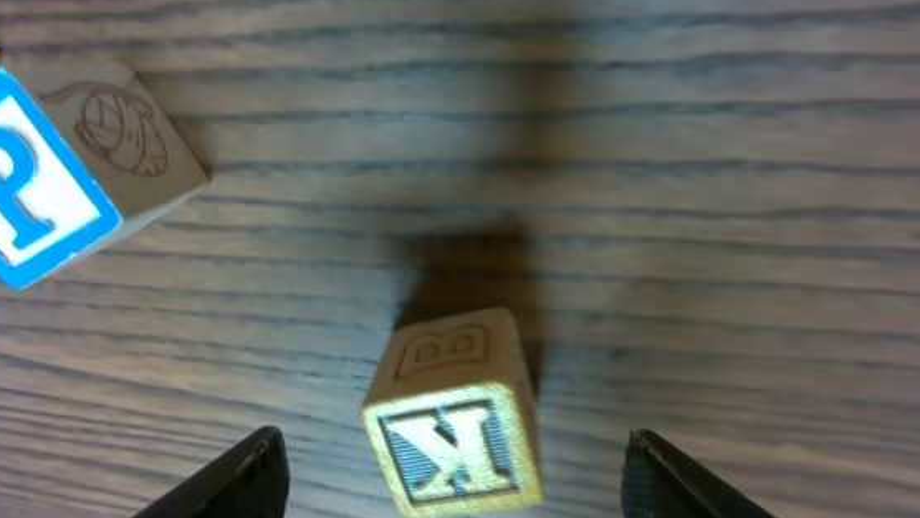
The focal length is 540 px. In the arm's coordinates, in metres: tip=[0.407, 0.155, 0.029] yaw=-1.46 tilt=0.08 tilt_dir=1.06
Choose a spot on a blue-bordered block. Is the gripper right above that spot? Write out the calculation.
Blue-bordered block: pixel (20, 199)
Where the gripper would land: (452, 440)
Error right in the image ≈ -0.075 m
Error up in the image ≈ 0.044 m
Image right, in the arm's axes = (cos(yaw), sin(yaw)) = (cos(-1.46), sin(-1.46)) = (0.111, -0.994)
Image up, in the arm's axes = (-sin(yaw), cos(yaw)) = (0.994, 0.111)
Move = error right · image right + error up · image up = -0.075 · (0.111, -0.994) + 0.044 · (0.994, 0.111) = (0.035, 0.079) m
Target = tip + move = (0.407, 0.155) + (0.035, 0.079) = (0.442, 0.234) m
Length of the move = √(0.035² + 0.079²) = 0.086 m
Lined up (within 0.02 m)? 0.086 ≥ 0.02, so no
